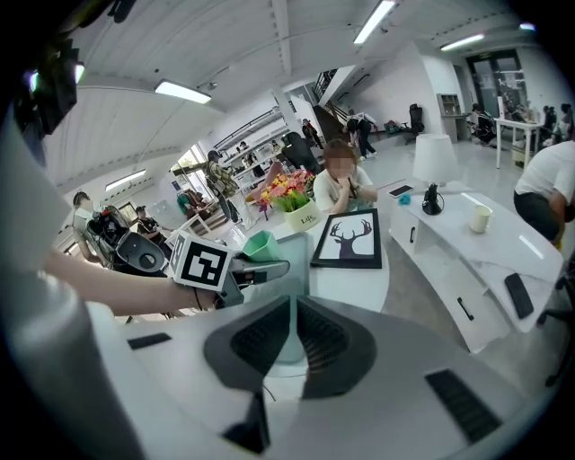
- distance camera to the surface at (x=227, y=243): 252 cm
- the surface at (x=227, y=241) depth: 258 cm
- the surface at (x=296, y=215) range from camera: 43 cm
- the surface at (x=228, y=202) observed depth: 230 cm
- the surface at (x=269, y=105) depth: 344 cm
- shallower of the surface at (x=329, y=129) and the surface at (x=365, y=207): The surface at (x=365, y=207)
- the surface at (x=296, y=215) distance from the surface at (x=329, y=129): 580 cm
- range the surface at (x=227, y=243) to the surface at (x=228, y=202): 79 cm
